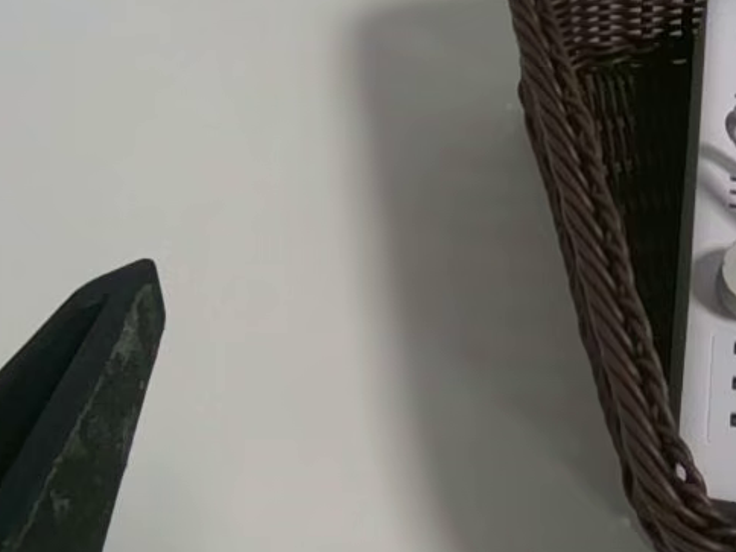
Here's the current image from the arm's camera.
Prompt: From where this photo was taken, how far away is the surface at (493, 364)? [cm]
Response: Roughly 40.8 centimetres

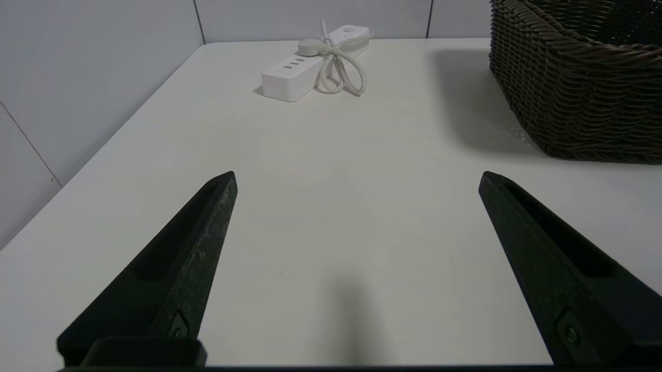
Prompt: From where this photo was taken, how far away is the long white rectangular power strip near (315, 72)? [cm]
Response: Roughly 43.2 centimetres

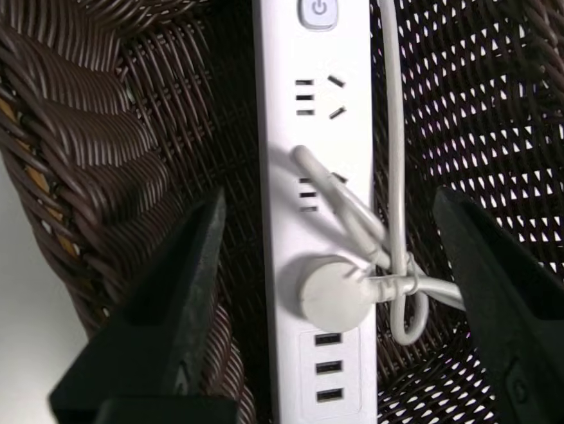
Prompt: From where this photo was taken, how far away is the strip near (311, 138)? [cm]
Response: Roughly 18.3 centimetres

